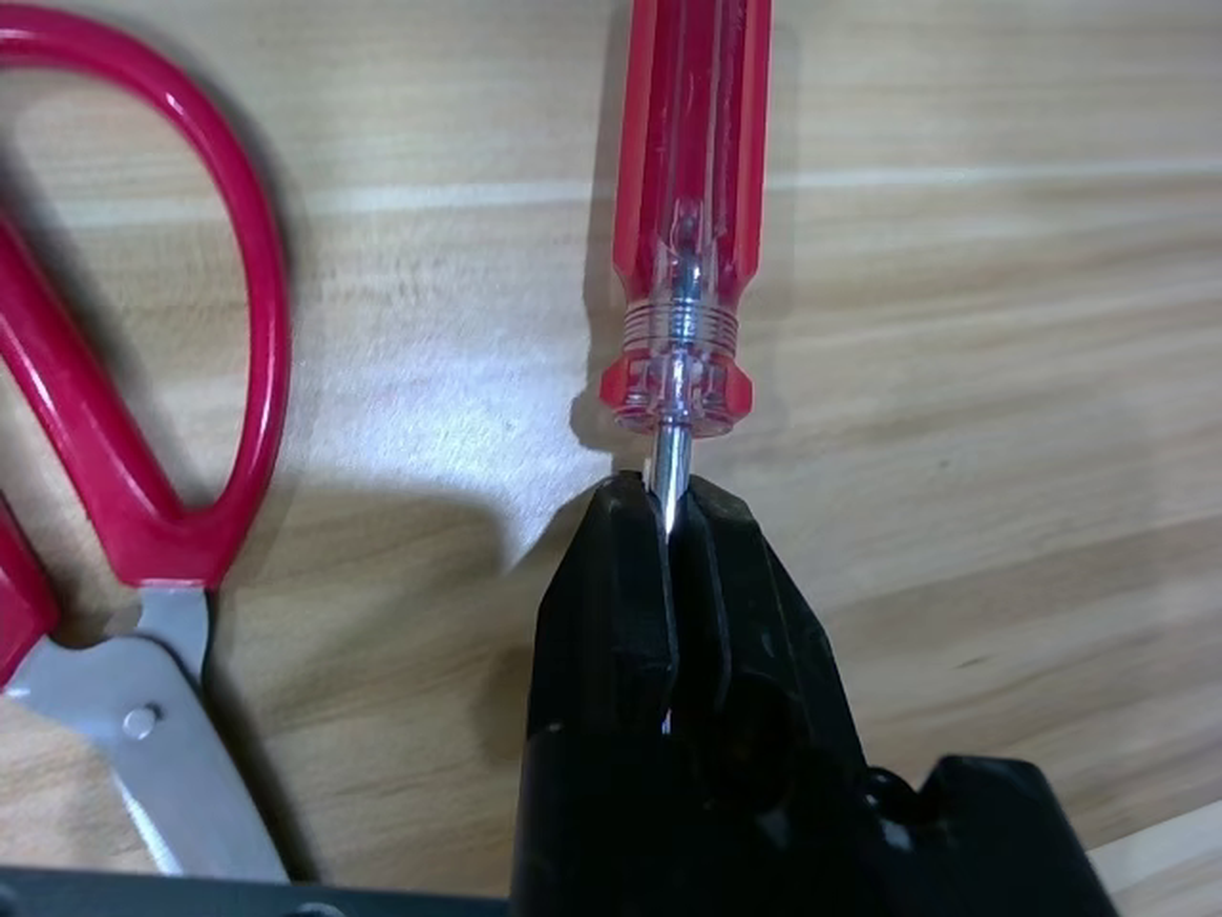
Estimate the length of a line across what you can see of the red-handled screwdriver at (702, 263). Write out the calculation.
Real size ≈ 2.2 cm
Edges: (613, 258), (756, 266)
Size in the image = √((756 - 613)² + (266 - 258)²) = 143 px
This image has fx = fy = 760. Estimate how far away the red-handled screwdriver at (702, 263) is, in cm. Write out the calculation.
Depth = focal length × real size / size in the image = 760 × 2.2 / 143 = 11.7 cm
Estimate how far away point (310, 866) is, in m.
0.114
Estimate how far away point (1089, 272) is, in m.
0.150
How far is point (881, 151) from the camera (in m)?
0.146
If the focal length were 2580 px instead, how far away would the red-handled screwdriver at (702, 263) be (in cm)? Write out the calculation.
Depth = focal length × real size / size in the image = 2580 × 2.2 / 143 = 39.7 cm
